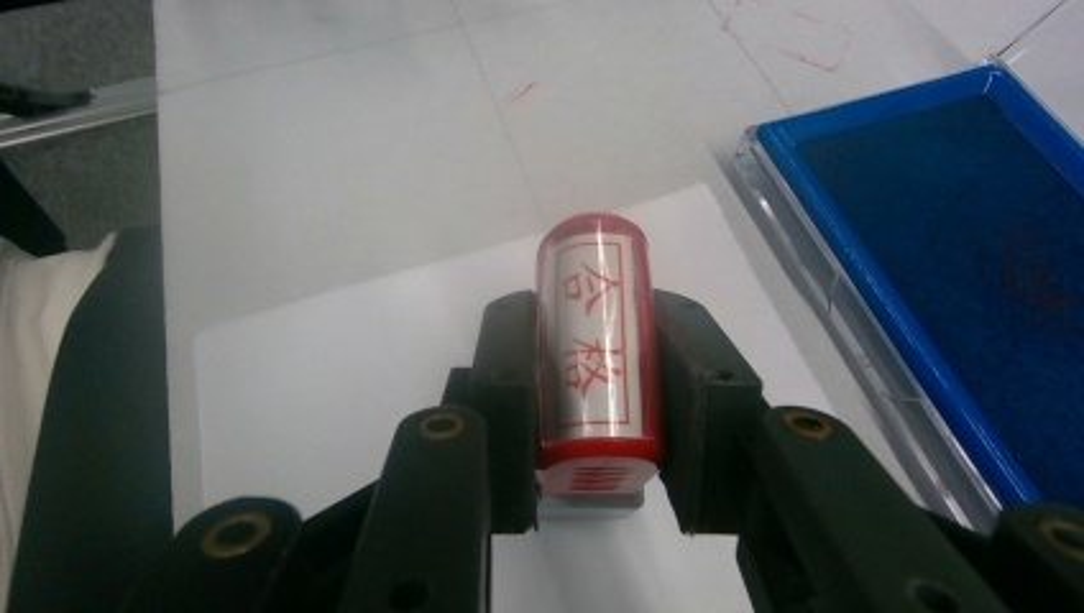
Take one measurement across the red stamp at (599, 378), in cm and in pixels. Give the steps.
Physical size ~ 4.7 cm
Endpoints: (599, 213), (599, 494)
Size in pixels = 494 - 213 = 281 px
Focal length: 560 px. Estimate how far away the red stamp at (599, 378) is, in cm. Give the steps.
Depth = focal length * physical size / size in pixels = 560 * 4.7 / 281 = 9.4 cm
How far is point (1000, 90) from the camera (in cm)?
16.5
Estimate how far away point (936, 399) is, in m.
0.12
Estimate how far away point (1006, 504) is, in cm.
11.6
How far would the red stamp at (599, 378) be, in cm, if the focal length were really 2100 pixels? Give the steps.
Depth = focal length * physical size / size in pixels = 2100 * 4.7 / 281 = 35.1 cm
